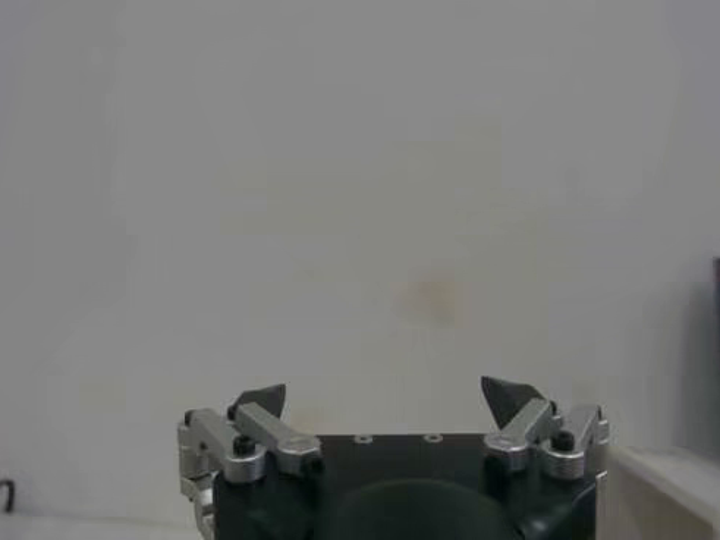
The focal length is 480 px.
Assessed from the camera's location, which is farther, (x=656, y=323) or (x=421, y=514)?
(x=656, y=323)

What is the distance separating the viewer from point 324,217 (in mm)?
624

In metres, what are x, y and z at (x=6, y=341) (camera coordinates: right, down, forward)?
(-0.462, 0.093, 0.627)

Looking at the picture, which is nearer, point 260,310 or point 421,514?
point 421,514

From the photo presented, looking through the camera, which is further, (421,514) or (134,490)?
(134,490)

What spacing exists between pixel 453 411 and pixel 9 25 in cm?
77.0

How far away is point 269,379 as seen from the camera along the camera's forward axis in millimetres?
612

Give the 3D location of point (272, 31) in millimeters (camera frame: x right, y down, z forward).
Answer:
(-115, -311, 635)

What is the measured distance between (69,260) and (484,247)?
543 millimetres

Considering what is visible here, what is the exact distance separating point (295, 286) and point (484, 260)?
0.808 ft

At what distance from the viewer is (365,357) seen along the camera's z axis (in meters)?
0.62

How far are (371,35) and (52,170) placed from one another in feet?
1.50

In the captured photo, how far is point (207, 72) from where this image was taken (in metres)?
0.63

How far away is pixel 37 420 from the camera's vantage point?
0.61 meters

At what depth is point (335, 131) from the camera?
63.0cm

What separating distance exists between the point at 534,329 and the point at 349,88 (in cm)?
39.4

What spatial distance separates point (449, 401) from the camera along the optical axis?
61.6 centimetres

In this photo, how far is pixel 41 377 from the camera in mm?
613

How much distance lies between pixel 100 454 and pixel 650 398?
71.2 centimetres

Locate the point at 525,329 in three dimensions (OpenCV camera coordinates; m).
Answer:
(0.215, 0.077, 0.623)

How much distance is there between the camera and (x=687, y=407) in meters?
0.62
